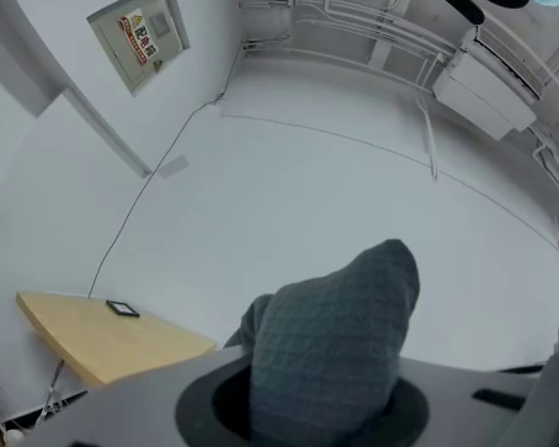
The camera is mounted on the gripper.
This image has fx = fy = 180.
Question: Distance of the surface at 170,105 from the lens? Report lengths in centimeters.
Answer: Approx. 90.3 cm

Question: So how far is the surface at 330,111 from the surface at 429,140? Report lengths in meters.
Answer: Approx. 0.780 m

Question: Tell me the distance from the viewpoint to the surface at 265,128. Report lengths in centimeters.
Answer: Approx. 114.8 cm

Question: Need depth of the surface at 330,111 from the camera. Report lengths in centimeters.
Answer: Approx. 122.0 cm

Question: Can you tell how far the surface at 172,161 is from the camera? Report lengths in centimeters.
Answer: Approx. 98.8 cm

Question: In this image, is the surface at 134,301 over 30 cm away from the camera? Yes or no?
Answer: Yes

